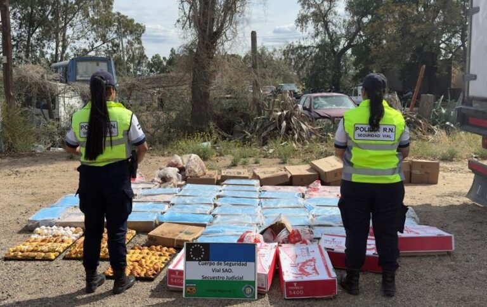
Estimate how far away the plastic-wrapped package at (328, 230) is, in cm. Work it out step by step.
Opposite edges: (312, 232), (345, 231)
True size ≈ 36.4 cm
Size in pixels = √((345 - 312)² + (232 - 231)²) = 33 px
Focal length ≈ 480 px
Depth = focal length × true size / size in pixels = 480 × 36.4 / 33 = 529.5 cm
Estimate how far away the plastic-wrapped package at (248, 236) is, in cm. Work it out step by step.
Opposite edges: (237, 240), (264, 241)
True size ≈ 27.0 cm
Size in pixels = √((264 - 237)² + (241 - 240)²) = 27 px
Depth = focal length × true size / size in pixels = 480 × 27.0 / 27 = 480.0 cm
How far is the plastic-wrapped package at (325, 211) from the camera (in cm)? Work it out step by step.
Opposite edges: (310, 211), (339, 211)
True size ≈ 38.0 cm
Size in pixels = 339 - 310 = 29 px
Depth = focal length × true size / size in pixels = 480 × 38.0 / 29 = 629.0 cm
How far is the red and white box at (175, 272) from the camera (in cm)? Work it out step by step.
Opposite edges: (181, 249), (179, 290)
True size ≈ 35.7 cm
Size in pixels = √((181 - 179)² + (290 - 249)²) = 41 px
Depth = focal length × true size / size in pixels = 480 × 35.7 / 41 = 418.0 cm
